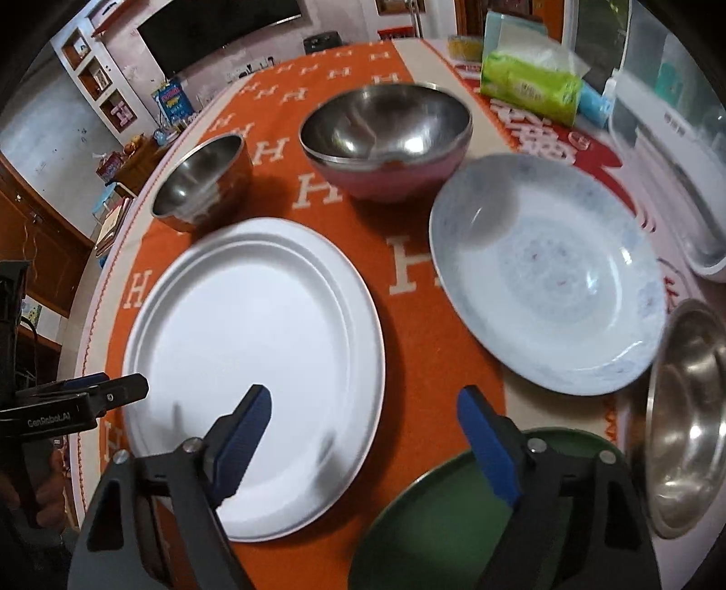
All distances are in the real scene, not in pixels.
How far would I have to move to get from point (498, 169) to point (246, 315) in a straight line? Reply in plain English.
I'd say 21.2 cm.
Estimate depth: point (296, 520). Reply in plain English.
Looks like 11.2 cm.
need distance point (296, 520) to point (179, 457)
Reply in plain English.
8.6 cm or so.
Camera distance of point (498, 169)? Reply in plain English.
Depth: 16.8 cm.
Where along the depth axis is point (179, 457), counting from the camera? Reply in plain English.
The camera is 6.0 cm from point (179, 457).
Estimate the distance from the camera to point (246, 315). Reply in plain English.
Roughly 18.3 cm.
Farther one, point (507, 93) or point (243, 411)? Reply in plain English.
Point (507, 93) is the more distant one.
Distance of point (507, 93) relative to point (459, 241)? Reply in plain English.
roughly 26.7 cm
